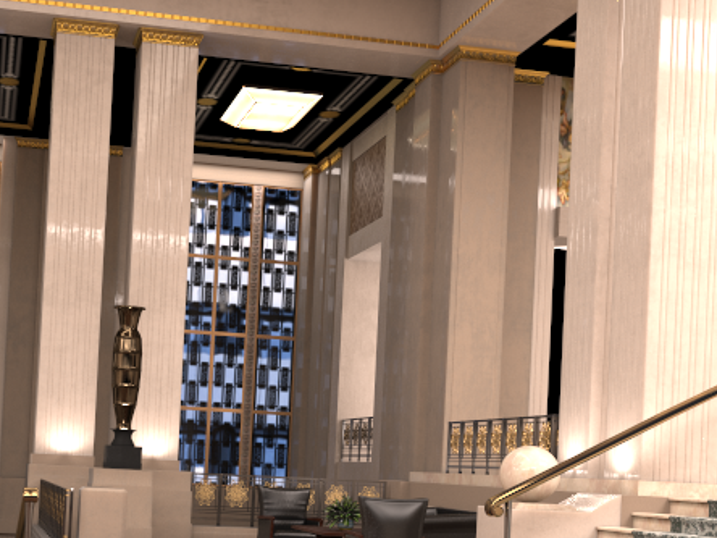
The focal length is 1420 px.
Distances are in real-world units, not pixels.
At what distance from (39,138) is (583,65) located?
12.5m

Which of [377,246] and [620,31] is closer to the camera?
[620,31]

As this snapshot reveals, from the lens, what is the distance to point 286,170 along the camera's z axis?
2561 centimetres

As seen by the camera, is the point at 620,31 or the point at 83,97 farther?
the point at 83,97

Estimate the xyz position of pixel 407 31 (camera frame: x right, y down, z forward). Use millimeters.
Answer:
(606, -2962, 18473)

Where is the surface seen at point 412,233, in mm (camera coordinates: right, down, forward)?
(700, -449, 18873)

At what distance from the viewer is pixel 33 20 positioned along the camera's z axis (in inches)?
693

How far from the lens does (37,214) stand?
2379 centimetres

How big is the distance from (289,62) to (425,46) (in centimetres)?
181

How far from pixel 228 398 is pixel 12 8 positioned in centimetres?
951

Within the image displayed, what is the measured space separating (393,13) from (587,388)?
7.15 metres

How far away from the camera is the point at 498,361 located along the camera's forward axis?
17677mm

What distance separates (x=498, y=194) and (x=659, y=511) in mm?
6875

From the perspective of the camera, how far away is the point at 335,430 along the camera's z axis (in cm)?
2272

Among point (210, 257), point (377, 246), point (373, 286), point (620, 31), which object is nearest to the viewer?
point (620, 31)

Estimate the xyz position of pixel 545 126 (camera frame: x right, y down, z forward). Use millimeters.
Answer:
(2414, -1820, 19027)

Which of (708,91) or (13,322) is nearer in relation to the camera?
(708,91)

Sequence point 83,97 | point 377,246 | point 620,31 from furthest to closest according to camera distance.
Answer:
point 377,246
point 83,97
point 620,31

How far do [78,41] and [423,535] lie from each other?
25.0 feet

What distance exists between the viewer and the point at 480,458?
1600 cm

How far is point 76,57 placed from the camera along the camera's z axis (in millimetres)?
17503

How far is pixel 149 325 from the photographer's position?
1731 cm

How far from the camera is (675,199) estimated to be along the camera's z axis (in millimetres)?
12151
